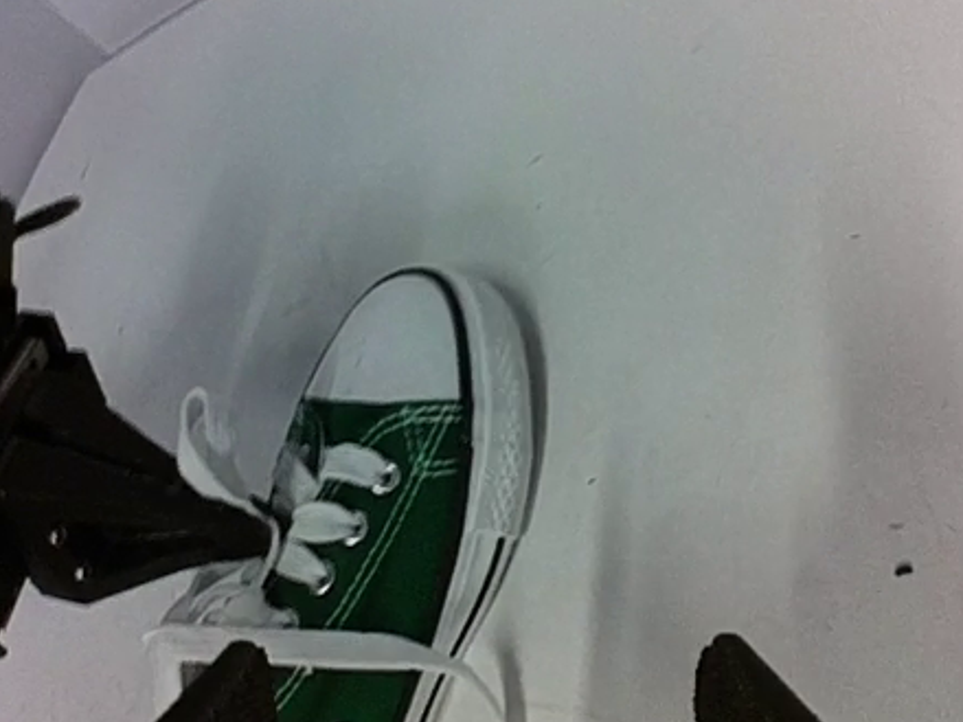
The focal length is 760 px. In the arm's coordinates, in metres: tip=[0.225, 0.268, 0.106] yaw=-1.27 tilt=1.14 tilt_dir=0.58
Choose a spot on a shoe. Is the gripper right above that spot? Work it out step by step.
Shoe: pixel (393, 499)
Going straight down, the gripper lands at: (714, 694)
Gap right in the picture ≈ -0.073 m
Gap up in the picture ≈ 0.057 m
Picture right, in the arm's axes = (cos(yaw), sin(yaw)) = (cos(-1.27), sin(-1.27)) = (0.296, -0.955)
Picture up, in the arm's axes = (-sin(yaw), cos(yaw)) = (0.955, 0.296)
Move = gap right · picture right + gap up · picture up = -0.073 · (0.296, -0.955) + 0.057 · (0.955, 0.296) = (0.033, 0.087) m
Goal = tip + move = (0.225, 0.268) + (0.033, 0.087) = (0.258, 0.355) m
Distance to move = √(0.033² + 0.087²) = 0.093 m
Lined up (within 0.02 m)? 0.093 ≥ 0.02, so no
